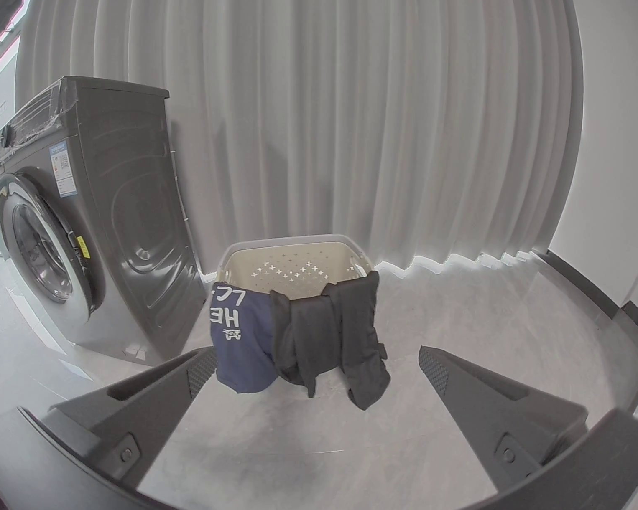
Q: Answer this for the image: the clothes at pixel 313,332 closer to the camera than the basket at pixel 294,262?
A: Yes
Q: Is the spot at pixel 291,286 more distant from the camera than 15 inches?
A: Yes
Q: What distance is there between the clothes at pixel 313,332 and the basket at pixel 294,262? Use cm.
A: ~28.2 centimeters
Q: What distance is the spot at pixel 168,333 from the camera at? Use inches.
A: ~23.2 inches
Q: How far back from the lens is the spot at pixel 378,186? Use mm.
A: ~876 millimeters
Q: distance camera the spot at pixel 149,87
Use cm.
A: ~40.9 centimeters
